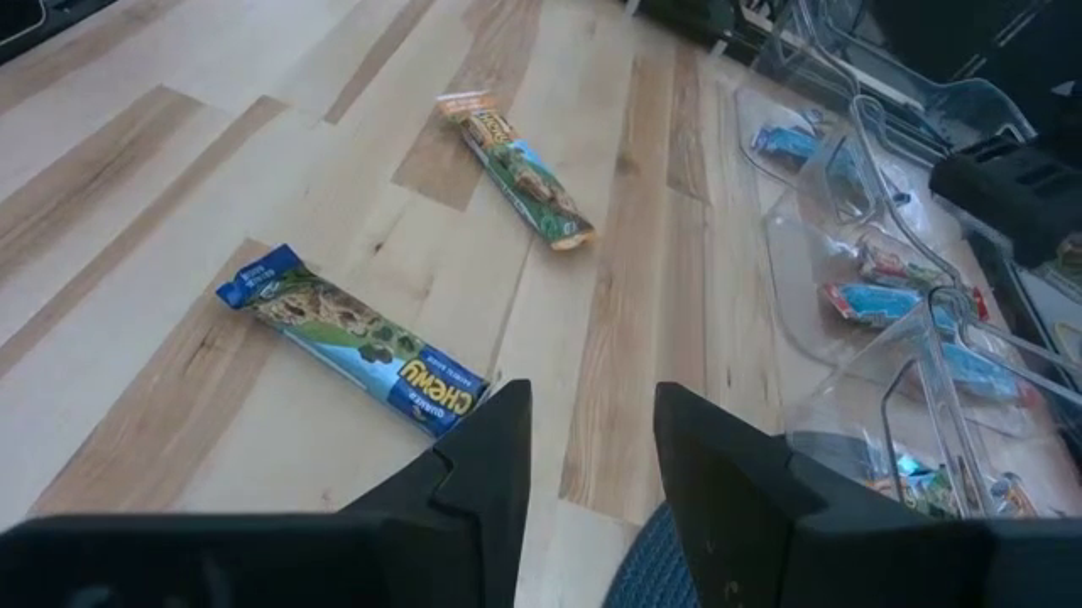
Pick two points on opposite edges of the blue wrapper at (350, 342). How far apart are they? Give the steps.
True size ≈ 3.0 cm
Endpoints: (334, 368), (371, 309)
Size in pixels = √((371 - 334)² + (368 - 309)²) = 70 px
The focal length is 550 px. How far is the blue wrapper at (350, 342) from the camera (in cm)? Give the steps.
Distance from the camera = focal length × true size / size in pixels = 550 × 3.0 / 70 = 23.6 cm
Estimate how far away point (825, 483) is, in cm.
6.4
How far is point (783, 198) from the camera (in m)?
0.475
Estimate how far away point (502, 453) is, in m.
0.074
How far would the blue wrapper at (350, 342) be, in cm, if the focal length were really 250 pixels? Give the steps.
Distance from the camera = focal length × true size / size in pixels = 250 × 3.0 / 70 = 10.7 cm
